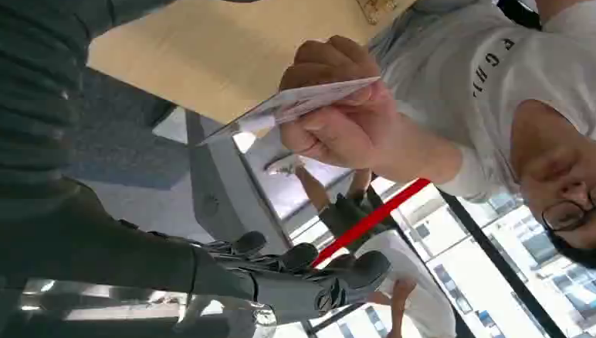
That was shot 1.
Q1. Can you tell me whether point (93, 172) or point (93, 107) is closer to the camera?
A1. Point (93, 107).

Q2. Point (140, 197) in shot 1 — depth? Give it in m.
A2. 2.03 meters.

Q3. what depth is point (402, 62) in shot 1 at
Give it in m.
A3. 0.86 meters.

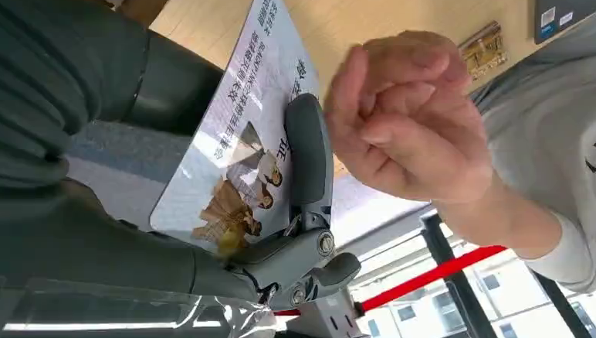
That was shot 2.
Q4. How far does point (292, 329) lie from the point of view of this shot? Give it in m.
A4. 1.18 meters.

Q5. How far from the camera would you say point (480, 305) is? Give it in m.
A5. 2.96 meters.

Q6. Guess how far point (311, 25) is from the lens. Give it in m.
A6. 0.36 meters.

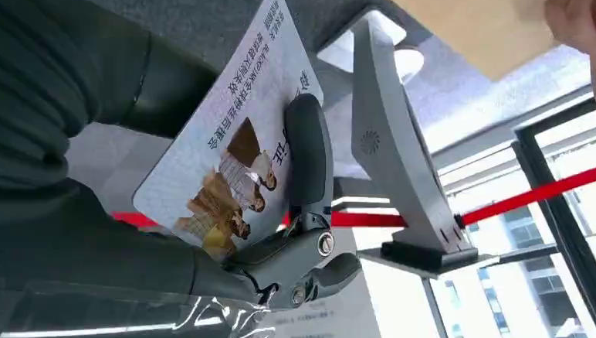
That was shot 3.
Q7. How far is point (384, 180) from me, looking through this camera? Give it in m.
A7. 1.25 meters.

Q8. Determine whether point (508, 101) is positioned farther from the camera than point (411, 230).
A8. Yes.

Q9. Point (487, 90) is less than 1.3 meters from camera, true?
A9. No.

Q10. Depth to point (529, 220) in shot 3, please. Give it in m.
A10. 3.18 meters.

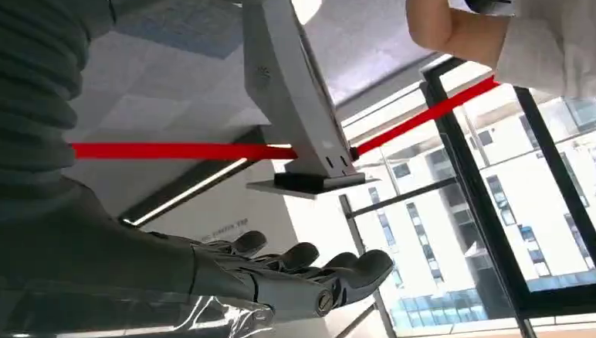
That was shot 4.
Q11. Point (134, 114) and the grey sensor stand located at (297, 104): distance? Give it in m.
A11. 1.62 meters.

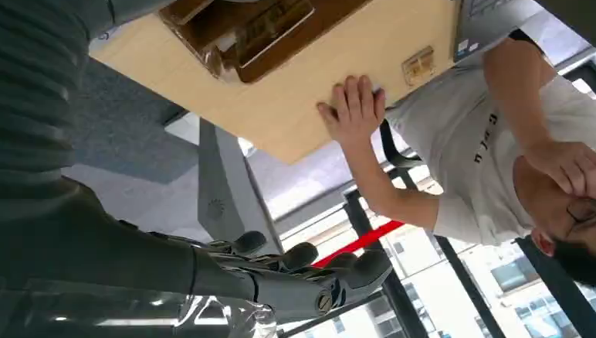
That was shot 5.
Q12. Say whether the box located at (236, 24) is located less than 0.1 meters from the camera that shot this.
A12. No.

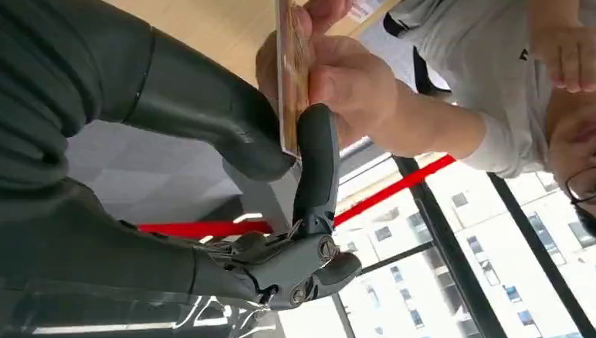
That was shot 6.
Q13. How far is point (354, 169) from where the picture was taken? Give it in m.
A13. 3.66 meters.

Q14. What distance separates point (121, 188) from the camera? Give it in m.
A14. 2.42 meters.

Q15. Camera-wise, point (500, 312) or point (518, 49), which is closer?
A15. Point (518, 49).

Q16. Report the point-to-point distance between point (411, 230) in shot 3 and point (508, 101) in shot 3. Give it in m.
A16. 2.06 meters.

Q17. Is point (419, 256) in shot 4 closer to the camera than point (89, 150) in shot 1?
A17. No.

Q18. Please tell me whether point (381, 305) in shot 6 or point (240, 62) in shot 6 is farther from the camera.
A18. Point (381, 305) in shot 6.

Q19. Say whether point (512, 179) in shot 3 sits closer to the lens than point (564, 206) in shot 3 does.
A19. No.

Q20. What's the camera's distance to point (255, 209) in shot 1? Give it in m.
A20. 1.44 meters.

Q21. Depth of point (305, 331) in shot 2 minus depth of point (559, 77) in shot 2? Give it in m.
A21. 0.45 meters.

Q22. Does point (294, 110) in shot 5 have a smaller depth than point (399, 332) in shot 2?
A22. Yes.

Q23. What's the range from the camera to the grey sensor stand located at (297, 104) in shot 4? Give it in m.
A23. 1.27 meters.

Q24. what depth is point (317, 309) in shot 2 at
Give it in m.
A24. 1.14 meters.

